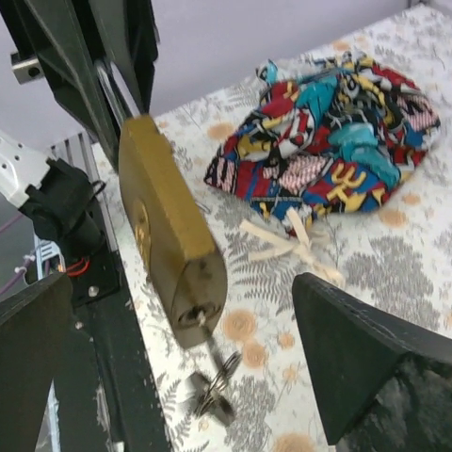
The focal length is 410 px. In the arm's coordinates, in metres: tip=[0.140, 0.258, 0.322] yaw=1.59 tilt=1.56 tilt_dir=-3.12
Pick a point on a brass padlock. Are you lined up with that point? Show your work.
Brass padlock: pixel (178, 249)
Where the gripper would land, going straight down: (181, 280)
Gap right in the image ≈ 0.014 m
Gap up in the image ≈ -0.022 m (as if seen from straight overhead; perspective puts the point's pixel above the landing spot)
Image right, in the arm's axes = (cos(yaw), sin(yaw)) = (cos(1.59), sin(1.59)) = (-0.019, 1.000)
Image up, in the arm's axes = (-sin(yaw), cos(yaw)) = (-1.000, -0.019)
Move = gap right × image right + gap up × image up = 0.014 × (-0.019, 1.000) + (-0.022) × (-1.000, -0.019) = (0.022, 0.014) m
Target = tip + move = (0.140, 0.258) + (0.022, 0.014) = (0.162, 0.272) m
Length of the move = √(0.022² + 0.014²) = 0.026 m
Lined up (within 0.02 m)? 0.026 ≥ 0.02, so no
